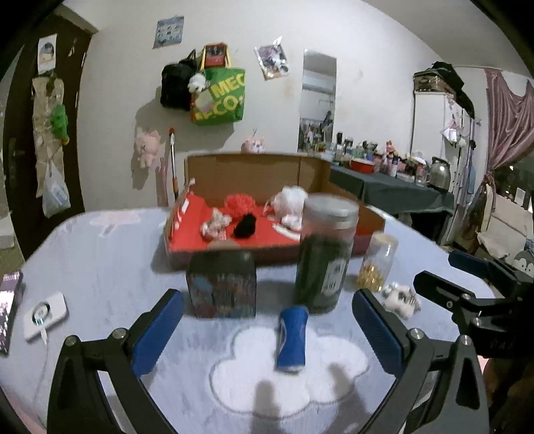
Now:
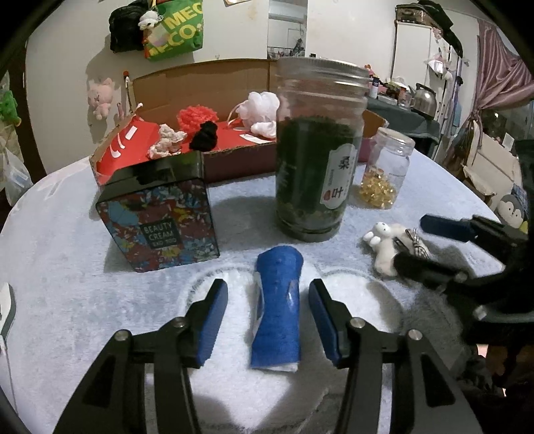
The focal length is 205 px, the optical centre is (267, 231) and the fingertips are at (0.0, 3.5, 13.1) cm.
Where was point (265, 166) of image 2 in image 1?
[290, 257]
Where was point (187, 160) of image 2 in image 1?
[245, 258]
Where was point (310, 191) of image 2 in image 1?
[315, 284]
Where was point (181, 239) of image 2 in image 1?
[234, 303]
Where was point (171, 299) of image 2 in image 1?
[222, 338]
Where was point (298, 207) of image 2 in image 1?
[308, 292]
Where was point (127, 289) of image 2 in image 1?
[190, 329]
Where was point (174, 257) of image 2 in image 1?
[226, 313]
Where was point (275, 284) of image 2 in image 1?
[292, 327]
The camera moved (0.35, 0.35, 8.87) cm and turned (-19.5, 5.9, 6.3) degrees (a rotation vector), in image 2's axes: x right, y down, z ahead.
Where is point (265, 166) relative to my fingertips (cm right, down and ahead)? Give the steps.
Same point in image 1: (290, 257)
Lens distortion: too large to triangulate
Depth ≈ 21.0 cm
Right of the camera ≈ -0.2 cm
Down from the camera ≈ -6.9 cm
From the fingertips = (right, down, depth) − fingertips = (-0.2, -6.9, 21.0) − (0.0, 3.5, 13.1) = (-0.2, -10.4, 7.9) cm
Between the fingers? no
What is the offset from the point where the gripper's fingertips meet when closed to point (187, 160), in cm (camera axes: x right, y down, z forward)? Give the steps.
Same point in image 1: (245, 258)
Lens distortion: too large to triangulate
Depth ≈ 11.2 cm
Right of the camera ≈ -4.8 cm
Down from the camera ≈ -4.3 cm
From the fingertips = (right, down, depth) − fingertips = (-4.8, -4.3, 11.2) − (0.0, 3.5, 13.1) = (-4.8, -7.8, -1.9) cm
Between the fingers? no
